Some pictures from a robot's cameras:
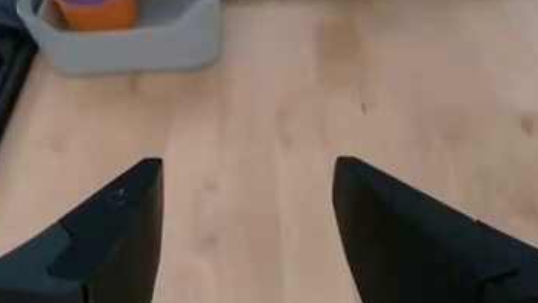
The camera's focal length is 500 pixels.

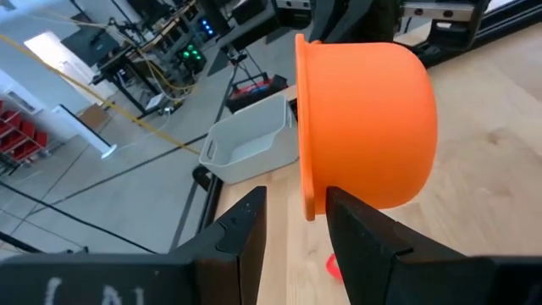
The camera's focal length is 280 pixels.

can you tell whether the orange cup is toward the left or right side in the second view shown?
right
